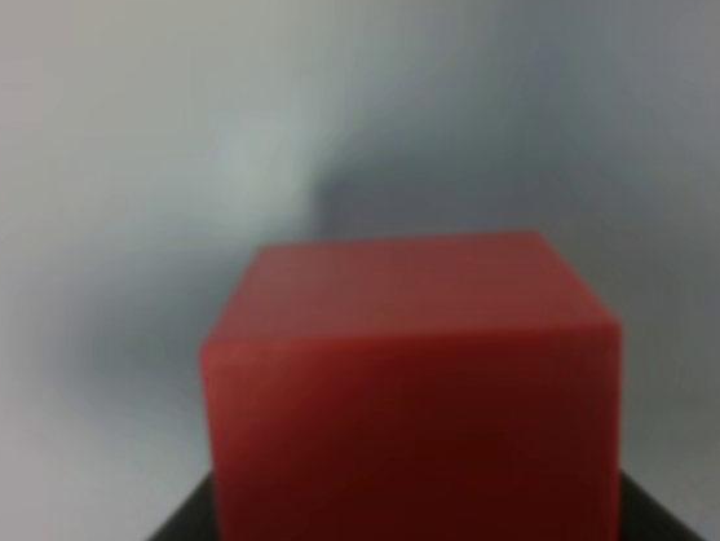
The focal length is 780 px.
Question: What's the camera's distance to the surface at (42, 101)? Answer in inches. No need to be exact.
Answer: 6 in

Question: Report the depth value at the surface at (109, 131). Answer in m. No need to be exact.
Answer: 0.15 m

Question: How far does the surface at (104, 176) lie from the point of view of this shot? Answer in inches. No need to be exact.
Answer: 6 in

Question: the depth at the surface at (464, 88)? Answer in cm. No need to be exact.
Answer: 15 cm

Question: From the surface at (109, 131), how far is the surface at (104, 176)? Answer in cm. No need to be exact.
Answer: 1 cm

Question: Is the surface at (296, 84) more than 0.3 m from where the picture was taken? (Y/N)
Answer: N

